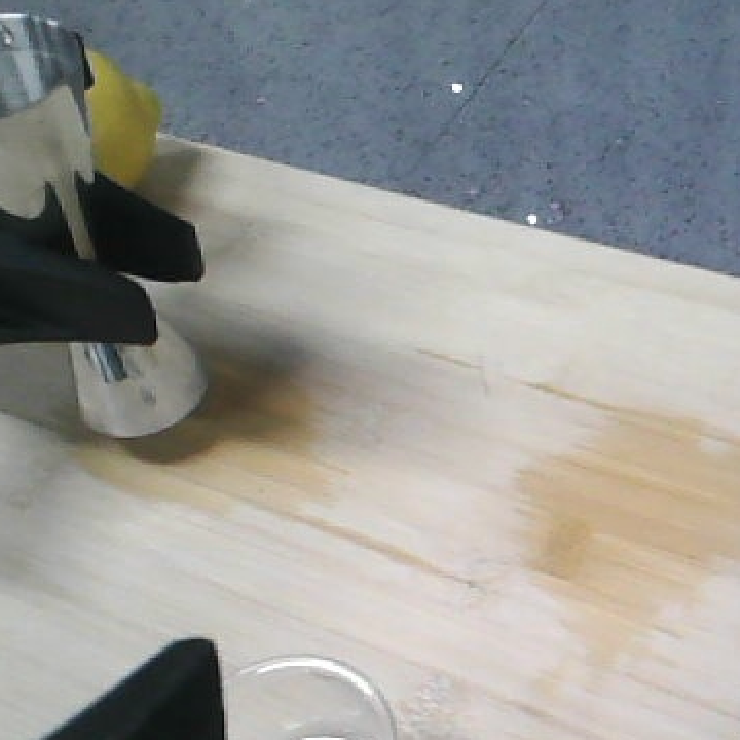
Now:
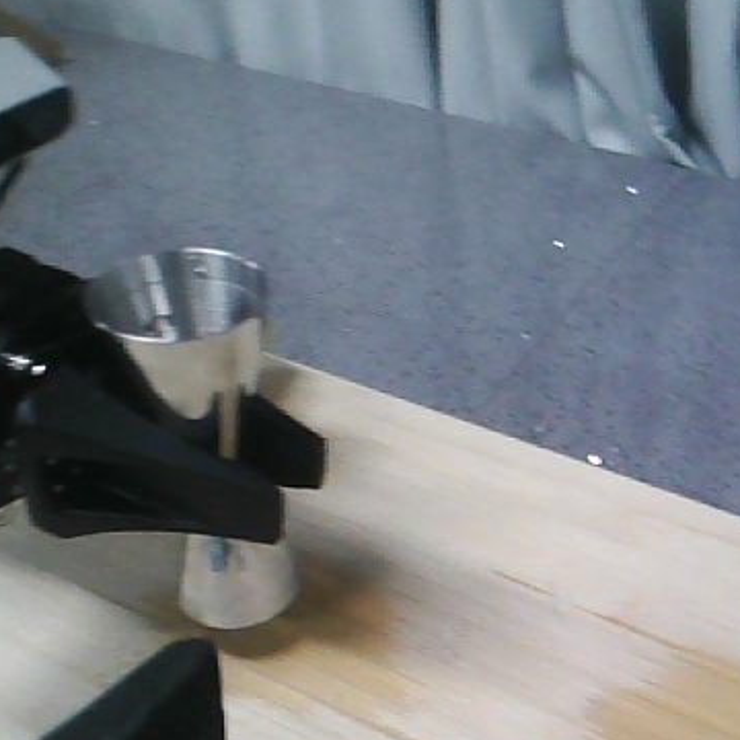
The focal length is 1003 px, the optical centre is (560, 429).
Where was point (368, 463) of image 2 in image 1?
[281, 247]
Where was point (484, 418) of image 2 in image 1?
[412, 185]
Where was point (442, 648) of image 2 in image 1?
[367, 432]
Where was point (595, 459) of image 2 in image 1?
[532, 218]
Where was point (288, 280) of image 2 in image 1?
[196, 50]
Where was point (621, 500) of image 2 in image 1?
[554, 260]
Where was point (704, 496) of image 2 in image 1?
[649, 247]
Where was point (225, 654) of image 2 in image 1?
[139, 461]
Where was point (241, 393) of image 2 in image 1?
[78, 181]
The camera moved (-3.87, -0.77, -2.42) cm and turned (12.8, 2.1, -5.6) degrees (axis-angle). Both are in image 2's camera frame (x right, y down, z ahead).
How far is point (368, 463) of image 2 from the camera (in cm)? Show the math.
In image 1: (281, 247)
Lens distortion: small
Corrected for the turn = (281, 247) rotated by (-12.8, -2.1, 5.6) degrees = (255, 444)
Disparity in x = 255 - 368 = -113 px
Pixels from centre = 255 - 560 = -305 px
Depth = (focal length * move right - pixels from centre * move ahead) / disparity = (1003 * (-3.87) - (-305) * (-2.42)) / (-113) = (-3881.61 - 738.1) / (-113) = -4619.71 / (-113) = 40.9 cm
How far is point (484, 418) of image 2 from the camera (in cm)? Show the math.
In image 1: (412, 185)
Lens distortion: small
Corrected for the turn = (412, 185) rotated by (-12.8, -2.1, 5.6) degrees = (392, 398)
Disparity in x = 392 - 484 = -92 px
Pixels from centre = 392 - 560 = -168 px
Depth = (focal length * move right - pixels from centre * move ahead) / disparity = (1003 * (-3.87) - (-168) * (-2.42)) / (-92) = (-3881.61 - 406.56) / (-92) = -4288.17 / (-92) = 46.6 cm
